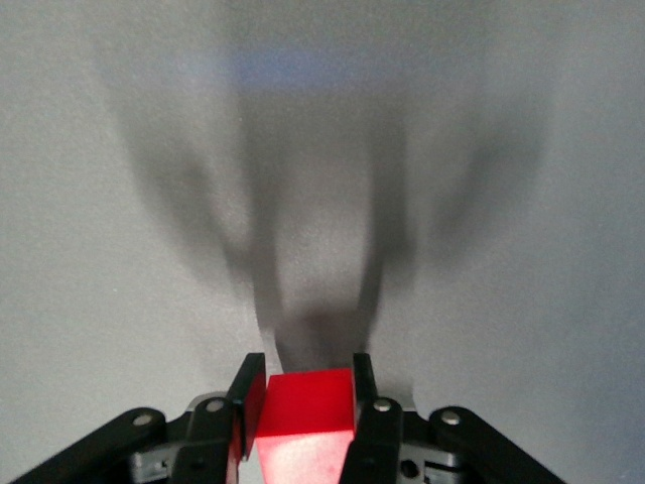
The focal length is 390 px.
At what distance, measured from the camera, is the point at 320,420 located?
129 millimetres

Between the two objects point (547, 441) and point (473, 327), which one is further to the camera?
point (547, 441)

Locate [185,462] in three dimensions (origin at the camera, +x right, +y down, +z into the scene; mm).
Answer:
(-31, 49, 86)

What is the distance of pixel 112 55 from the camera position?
0.373 feet

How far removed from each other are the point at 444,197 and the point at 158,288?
11.5 centimetres

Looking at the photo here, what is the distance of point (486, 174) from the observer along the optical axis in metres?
0.140

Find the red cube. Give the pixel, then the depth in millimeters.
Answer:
(305, 403), 136 millimeters

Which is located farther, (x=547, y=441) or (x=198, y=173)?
(x=547, y=441)

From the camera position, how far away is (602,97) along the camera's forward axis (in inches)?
5.10

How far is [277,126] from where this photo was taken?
0.127m

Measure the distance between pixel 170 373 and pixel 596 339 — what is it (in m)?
0.197

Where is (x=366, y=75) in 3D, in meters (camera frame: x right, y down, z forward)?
(0.013, -0.053, 0.122)

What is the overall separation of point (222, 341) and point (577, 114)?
0.160 m

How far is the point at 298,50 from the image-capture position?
11.7 centimetres

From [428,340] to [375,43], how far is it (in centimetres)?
12.3

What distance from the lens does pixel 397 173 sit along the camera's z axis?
13.8cm

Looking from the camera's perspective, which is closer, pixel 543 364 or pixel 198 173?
pixel 198 173

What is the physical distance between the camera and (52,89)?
116 mm
